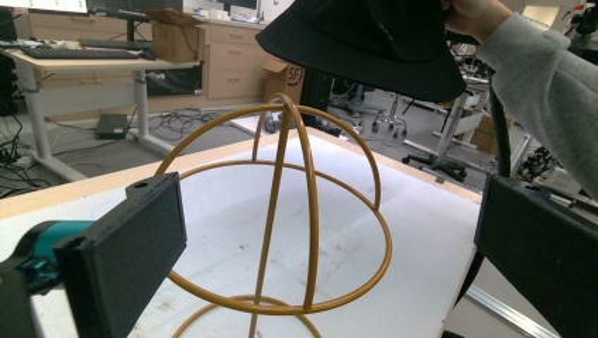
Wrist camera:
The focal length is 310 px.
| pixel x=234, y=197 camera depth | 548 mm |
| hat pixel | x=367, y=42 |
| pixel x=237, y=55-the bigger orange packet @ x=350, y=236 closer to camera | no bigger orange packet visible |
